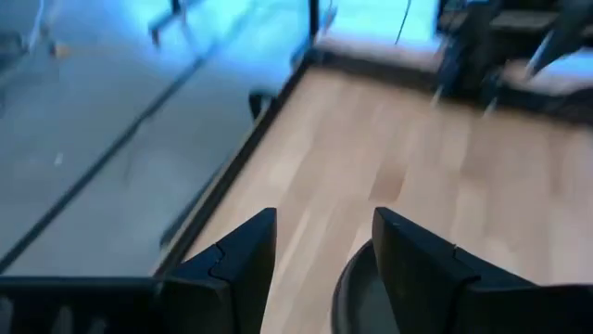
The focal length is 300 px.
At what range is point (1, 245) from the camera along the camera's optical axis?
1.524 metres

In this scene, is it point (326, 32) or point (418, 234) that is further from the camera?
point (326, 32)

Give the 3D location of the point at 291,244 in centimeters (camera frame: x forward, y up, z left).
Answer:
(49.4, -12.2, 1.3)

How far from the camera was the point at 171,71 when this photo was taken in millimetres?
2293

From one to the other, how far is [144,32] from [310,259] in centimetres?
294.7

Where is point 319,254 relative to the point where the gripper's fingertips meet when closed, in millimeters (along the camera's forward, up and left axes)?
(372, -117, -22)

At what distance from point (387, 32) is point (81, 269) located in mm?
1672

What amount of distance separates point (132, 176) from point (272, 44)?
147.7 cm

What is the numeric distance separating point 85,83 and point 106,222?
1316 millimetres

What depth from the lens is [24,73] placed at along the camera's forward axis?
7.857 feet

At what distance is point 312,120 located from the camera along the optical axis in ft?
2.168

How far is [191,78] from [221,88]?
0.963 ft

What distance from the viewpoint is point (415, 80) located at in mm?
695

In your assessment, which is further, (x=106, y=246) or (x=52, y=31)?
(x=52, y=31)

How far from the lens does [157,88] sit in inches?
85.98

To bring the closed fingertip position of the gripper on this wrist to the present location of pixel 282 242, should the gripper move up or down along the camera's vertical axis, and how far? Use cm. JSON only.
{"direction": "down", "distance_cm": 10.1}

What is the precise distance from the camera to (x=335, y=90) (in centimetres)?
71.3

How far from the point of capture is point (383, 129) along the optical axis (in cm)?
63.2

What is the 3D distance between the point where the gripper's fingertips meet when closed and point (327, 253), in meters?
0.391

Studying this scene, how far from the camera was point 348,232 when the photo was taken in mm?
501

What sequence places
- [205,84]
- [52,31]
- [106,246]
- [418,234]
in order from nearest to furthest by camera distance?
[418,234], [106,246], [205,84], [52,31]

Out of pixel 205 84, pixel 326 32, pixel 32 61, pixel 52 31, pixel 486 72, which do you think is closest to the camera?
pixel 486 72

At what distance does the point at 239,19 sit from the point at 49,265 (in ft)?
7.571

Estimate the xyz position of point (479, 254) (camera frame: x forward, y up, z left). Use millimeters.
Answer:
(465, -132, -282)

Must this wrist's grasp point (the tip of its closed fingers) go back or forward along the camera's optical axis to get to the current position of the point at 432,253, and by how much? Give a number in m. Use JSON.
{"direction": "back", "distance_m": 0.040}

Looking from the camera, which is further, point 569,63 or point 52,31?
point 52,31

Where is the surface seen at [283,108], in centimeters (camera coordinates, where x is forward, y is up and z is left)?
(68.8, 14.1, 3.5)
